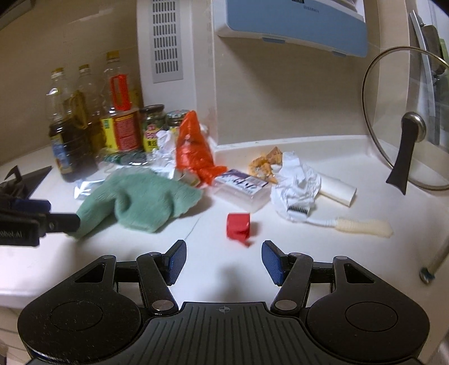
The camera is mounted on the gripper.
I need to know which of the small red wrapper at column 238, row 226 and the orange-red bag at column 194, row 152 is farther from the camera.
The orange-red bag.
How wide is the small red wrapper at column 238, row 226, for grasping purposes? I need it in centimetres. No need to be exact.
3cm.
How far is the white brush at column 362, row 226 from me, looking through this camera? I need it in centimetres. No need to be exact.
25cm.
